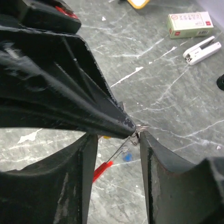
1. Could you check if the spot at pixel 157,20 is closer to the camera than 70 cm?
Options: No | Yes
Yes
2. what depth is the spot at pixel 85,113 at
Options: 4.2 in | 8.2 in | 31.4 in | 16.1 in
4.2 in
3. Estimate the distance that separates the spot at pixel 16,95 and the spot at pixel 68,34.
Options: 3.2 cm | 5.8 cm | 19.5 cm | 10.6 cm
5.8 cm
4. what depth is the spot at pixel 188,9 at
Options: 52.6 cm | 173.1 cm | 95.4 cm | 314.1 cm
52.6 cm
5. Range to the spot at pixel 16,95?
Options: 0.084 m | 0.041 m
0.084 m
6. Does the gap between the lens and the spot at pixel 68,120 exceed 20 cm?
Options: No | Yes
No
